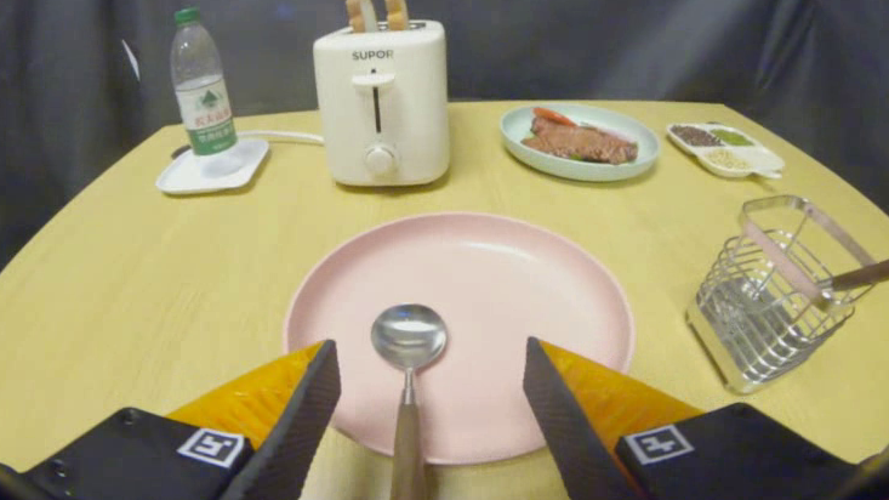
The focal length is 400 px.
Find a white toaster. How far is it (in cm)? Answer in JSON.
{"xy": [381, 68], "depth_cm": 33.9}
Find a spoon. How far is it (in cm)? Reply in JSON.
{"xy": [409, 331], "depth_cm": 22.5}
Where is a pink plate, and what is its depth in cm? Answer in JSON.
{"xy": [516, 287], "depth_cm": 27.1}
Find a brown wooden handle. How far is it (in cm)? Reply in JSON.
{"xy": [409, 475], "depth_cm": 12.1}
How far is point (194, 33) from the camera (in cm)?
35.2
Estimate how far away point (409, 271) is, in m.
0.288
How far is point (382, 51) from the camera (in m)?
0.331
